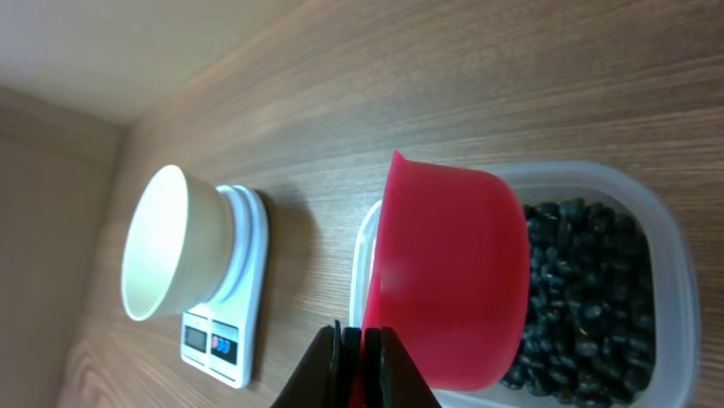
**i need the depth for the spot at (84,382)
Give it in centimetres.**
83.5 centimetres

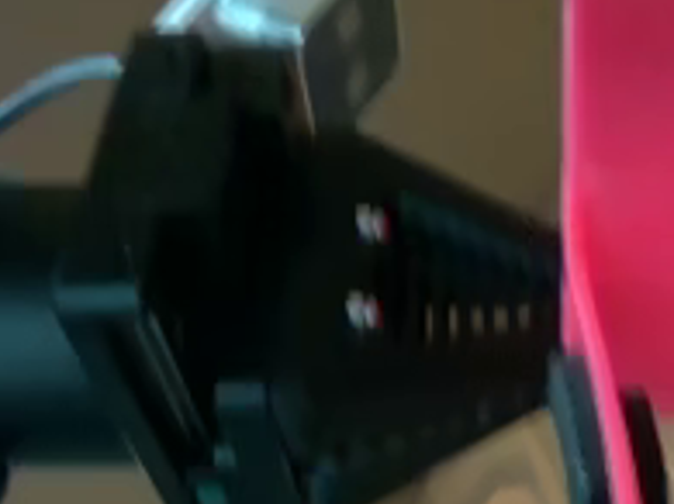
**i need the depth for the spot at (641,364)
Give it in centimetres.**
15.2 centimetres

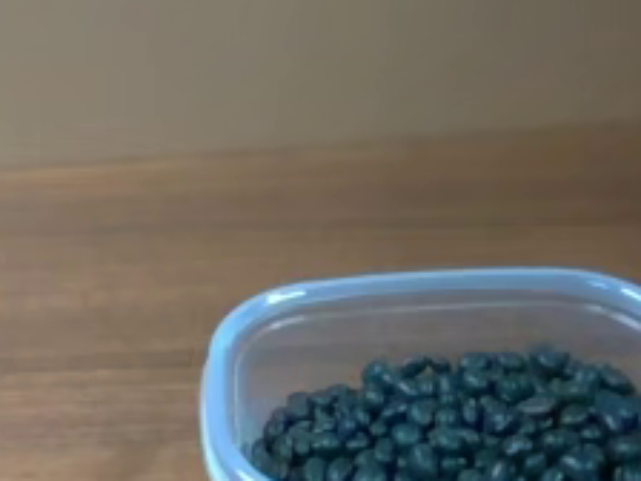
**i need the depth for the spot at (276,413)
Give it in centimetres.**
32.6 centimetres

